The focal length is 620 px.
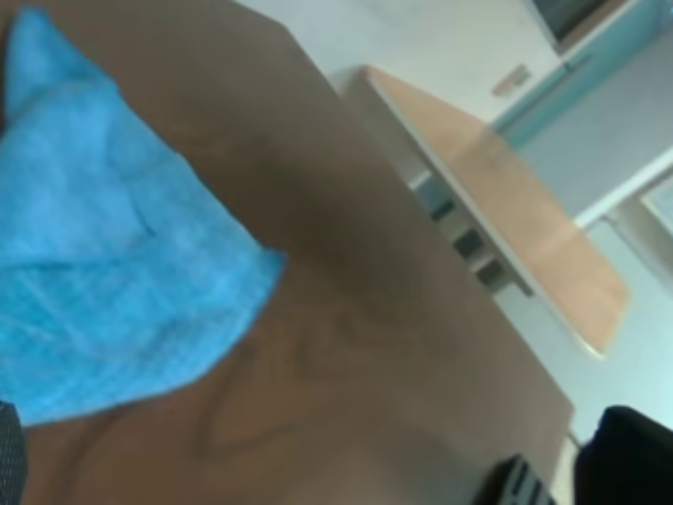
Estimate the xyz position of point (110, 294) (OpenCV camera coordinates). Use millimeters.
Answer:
(-133, 24, 356)

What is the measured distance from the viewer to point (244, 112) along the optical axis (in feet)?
2.31

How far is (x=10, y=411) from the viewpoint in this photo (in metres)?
0.09

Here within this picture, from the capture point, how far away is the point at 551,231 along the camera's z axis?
1.80 meters

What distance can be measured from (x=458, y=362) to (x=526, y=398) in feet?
0.52

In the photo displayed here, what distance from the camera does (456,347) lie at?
74.7 centimetres

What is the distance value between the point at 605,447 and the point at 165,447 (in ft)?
0.92

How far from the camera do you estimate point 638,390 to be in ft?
9.81

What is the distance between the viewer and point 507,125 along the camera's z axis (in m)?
2.39

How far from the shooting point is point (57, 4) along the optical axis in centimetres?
52.4

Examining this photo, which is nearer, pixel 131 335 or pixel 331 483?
pixel 131 335

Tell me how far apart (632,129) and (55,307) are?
2.60 metres

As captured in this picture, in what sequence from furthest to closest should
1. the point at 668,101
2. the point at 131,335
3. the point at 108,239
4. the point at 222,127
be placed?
the point at 668,101, the point at 222,127, the point at 108,239, the point at 131,335

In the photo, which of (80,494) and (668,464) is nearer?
(668,464)

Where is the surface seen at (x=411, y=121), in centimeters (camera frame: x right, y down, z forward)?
(16.2, -28.8, 135.1)

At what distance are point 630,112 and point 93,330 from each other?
2600 millimetres

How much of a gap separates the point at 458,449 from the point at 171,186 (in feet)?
1.17

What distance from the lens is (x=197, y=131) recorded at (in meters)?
0.58

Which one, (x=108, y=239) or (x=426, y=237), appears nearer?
(x=108, y=239)

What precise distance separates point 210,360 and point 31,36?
0.27 meters

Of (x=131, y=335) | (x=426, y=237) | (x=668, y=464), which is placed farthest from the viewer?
(x=426, y=237)

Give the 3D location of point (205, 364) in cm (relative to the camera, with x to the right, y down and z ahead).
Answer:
(-8.1, 6.8, 37.7)

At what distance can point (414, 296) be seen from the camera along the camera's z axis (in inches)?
29.35
